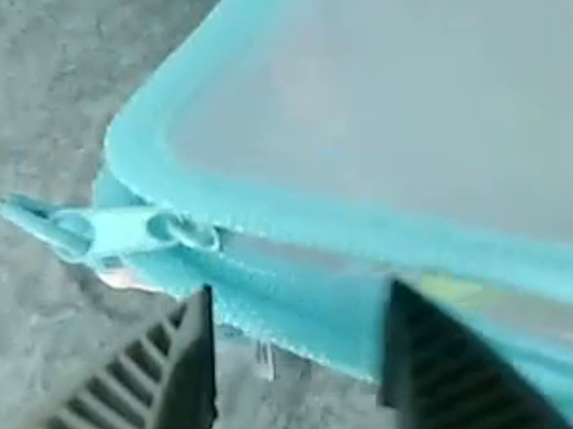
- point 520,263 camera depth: 12.3 cm.
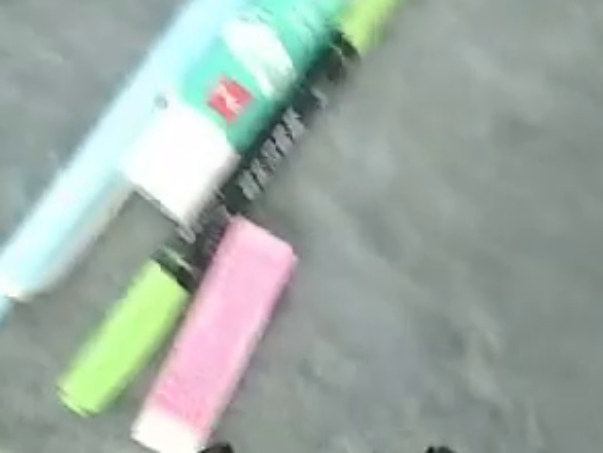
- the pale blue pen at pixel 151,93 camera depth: 23.1 cm.
